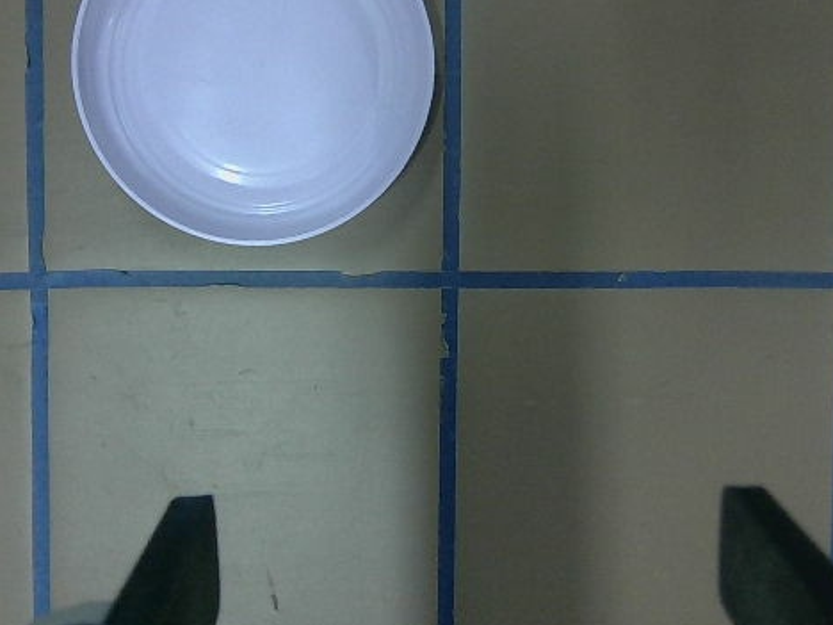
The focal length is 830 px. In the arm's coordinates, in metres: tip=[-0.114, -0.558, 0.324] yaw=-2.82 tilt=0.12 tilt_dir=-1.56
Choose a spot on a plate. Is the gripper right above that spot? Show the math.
Plate: at (255, 50)
Spot straight below the gripper: (405, 310)
Error right in the picture ~ -0.084 m
Error up in the picture ~ 0.155 m
Picture right, in the arm's axes = (cos(yaw), sin(yaw)) = (cos(-2.82), sin(-2.82)) = (-0.949, -0.316)
Picture up, in the arm's axes = (-sin(yaw), cos(yaw)) = (0.316, -0.949)
Move = error right * picture right + error up * picture up = -0.084 * (-0.949, -0.316) + 0.155 * (0.316, -0.949) = (0.129, -0.121) m
New position = tip + move = (-0.114, -0.558) + (0.129, -0.121) = (0.015, -0.679) m
Length of the move = sqrt(0.129**2 + (-0.121)**2) = 0.177 m
Lined up (within 0.02 m)? 0.177 >= 0.02, so no
